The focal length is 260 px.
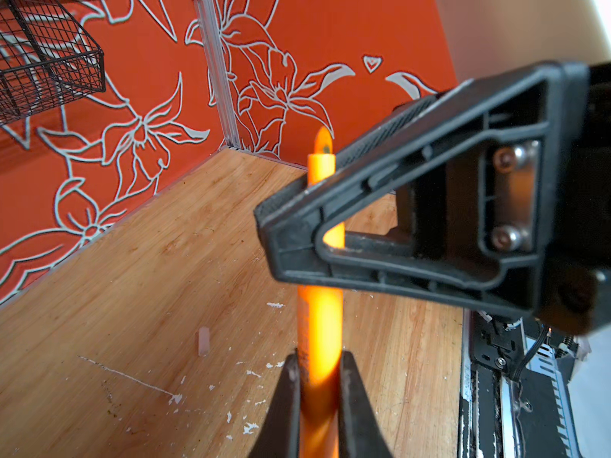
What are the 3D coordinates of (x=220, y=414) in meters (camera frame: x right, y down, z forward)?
(-0.109, 0.223, 0.344)

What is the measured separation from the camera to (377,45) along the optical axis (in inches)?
21.05

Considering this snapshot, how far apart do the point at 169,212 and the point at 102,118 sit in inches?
8.51

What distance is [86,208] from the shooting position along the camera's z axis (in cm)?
55.7

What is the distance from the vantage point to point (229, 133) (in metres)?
0.85

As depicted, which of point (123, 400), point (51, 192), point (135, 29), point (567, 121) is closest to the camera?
point (567, 121)

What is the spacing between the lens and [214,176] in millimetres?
711

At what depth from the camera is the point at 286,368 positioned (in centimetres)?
8.3

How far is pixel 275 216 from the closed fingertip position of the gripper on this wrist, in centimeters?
5.9

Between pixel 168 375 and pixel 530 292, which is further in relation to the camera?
pixel 168 375

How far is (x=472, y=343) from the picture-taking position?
38.8 cm

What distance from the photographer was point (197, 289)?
1.551 feet

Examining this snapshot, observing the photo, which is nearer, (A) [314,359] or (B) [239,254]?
(A) [314,359]

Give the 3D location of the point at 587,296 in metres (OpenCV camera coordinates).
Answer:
(0.072, 0.016, 0.063)

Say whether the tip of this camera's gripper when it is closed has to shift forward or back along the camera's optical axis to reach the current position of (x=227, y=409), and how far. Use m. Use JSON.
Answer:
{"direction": "forward", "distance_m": 0.252}

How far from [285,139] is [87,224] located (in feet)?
1.73

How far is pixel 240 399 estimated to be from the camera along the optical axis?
1.163 feet

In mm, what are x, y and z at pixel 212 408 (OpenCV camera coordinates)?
(-121, 220, 349)

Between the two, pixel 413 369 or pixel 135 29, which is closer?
pixel 413 369

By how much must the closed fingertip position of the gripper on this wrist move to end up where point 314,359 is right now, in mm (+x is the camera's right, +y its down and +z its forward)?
(0, -9, -12)

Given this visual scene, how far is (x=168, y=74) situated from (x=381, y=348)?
728 mm

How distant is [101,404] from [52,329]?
0.543 feet

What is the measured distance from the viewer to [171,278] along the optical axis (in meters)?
0.49

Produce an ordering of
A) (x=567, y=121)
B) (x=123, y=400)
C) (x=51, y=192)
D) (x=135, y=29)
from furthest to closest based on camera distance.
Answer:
(x=135, y=29) → (x=51, y=192) → (x=123, y=400) → (x=567, y=121)

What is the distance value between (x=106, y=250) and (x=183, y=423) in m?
0.37

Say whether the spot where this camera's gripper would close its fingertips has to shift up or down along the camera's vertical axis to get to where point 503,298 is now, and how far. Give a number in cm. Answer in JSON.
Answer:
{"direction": "up", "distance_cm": 2.7}

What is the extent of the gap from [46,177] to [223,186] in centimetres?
32.6
